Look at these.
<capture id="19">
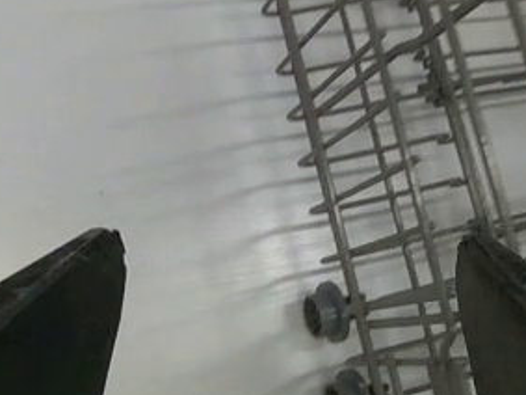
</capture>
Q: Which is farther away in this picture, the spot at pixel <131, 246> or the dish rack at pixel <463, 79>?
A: The spot at pixel <131, 246> is the more distant one.
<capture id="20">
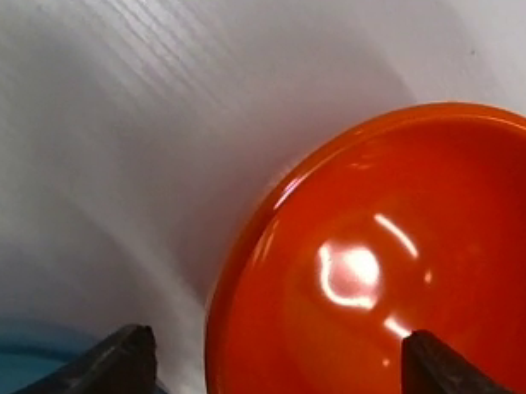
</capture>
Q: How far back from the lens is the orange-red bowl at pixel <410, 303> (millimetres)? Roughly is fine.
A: I'd say 198 mm.
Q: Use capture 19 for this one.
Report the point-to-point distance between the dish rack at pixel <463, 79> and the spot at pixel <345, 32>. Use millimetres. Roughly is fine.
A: My estimate is 223 mm.
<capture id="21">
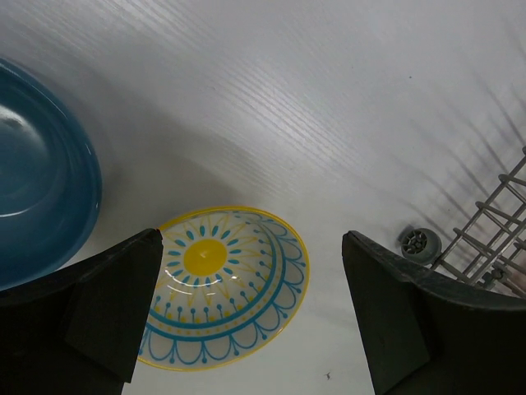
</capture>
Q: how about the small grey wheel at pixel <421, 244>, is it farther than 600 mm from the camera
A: No
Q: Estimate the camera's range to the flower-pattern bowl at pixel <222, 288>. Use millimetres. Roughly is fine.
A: Approximately 244 mm.
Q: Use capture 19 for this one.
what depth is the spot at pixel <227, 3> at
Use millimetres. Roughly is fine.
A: About 475 mm from the camera.
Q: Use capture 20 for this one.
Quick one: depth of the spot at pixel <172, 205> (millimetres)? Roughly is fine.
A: About 191 mm from the camera.
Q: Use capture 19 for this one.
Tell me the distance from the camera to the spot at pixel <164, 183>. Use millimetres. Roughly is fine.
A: About 437 mm.
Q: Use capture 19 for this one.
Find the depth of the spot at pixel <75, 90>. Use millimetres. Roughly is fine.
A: 432 mm, roughly.
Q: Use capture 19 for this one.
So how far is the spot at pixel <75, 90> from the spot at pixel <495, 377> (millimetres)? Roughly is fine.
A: Looks like 359 mm.
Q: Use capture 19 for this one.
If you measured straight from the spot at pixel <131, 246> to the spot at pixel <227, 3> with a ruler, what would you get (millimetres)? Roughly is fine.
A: Estimated: 171 mm.
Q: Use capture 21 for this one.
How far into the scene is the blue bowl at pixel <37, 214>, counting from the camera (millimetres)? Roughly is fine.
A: 180 mm.
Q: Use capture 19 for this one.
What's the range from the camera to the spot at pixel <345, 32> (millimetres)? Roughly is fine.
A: 488 mm or so.
